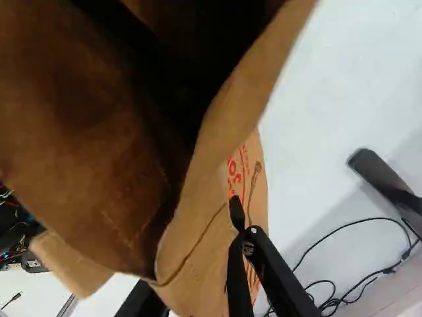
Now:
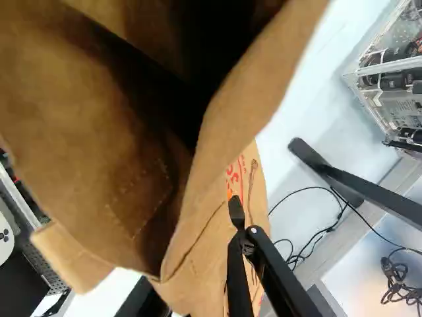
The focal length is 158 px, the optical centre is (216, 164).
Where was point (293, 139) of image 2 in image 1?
[359, 150]
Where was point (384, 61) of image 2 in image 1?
out of view
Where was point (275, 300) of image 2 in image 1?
on the gripper
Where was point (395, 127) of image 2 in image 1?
out of view
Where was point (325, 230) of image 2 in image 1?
[382, 271]
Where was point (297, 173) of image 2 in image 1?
[357, 198]
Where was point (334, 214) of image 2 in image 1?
[398, 253]
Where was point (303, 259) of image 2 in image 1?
[347, 303]
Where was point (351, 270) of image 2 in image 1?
out of view
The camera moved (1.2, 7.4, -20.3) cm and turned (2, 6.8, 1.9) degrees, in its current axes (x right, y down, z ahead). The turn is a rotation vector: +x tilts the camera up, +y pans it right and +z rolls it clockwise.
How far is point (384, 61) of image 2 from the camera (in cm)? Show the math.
In image 1: out of view, so can't triangulate
Depth ≈ 48.4 cm
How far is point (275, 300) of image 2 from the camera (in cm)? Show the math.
In image 1: it moves with the camera, so can't triangulate
Depth ≈ 9.3 cm
